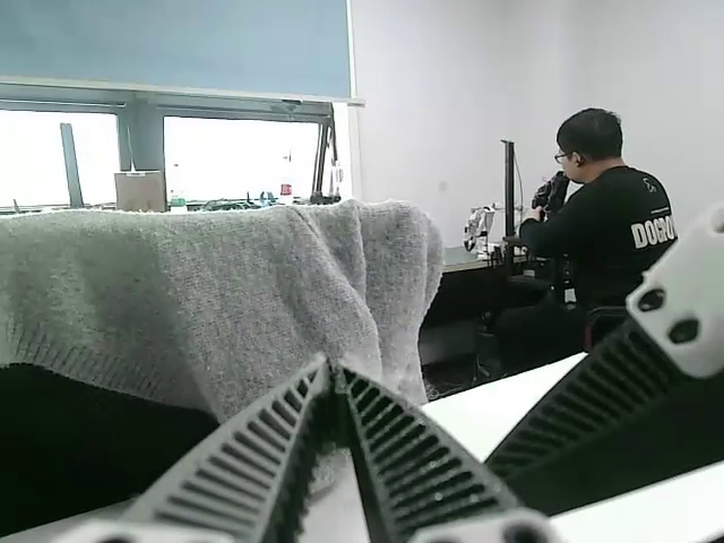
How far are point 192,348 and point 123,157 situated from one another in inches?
91.35

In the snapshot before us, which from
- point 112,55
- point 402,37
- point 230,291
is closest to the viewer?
point 230,291

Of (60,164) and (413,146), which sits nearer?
(60,164)

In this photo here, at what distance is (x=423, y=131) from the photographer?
9.751ft

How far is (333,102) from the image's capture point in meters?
2.664

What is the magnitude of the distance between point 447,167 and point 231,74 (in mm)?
1329

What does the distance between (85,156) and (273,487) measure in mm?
2616

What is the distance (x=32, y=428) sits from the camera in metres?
0.396

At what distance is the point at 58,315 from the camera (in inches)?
13.89

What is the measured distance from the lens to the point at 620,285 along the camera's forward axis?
1580 mm

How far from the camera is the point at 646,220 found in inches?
60.59

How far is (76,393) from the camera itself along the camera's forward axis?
0.386 meters

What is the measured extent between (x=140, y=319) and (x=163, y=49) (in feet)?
7.729

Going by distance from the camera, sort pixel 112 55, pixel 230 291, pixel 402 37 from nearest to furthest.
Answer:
1. pixel 230 291
2. pixel 112 55
3. pixel 402 37

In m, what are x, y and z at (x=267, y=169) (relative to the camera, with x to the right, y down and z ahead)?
(-0.512, -0.556, 2.727)

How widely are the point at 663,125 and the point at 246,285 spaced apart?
286.7cm

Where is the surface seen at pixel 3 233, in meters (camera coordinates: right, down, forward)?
(-0.238, -0.026, 0.339)

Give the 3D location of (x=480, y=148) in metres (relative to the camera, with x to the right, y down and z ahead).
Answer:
(0.710, -0.755, 3.101)

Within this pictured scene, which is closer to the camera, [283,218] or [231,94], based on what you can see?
[283,218]

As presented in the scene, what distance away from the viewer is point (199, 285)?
36.5cm

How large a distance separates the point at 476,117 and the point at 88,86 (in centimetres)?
205.7

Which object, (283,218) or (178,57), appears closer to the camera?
(283,218)

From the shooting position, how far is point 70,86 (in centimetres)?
219.5
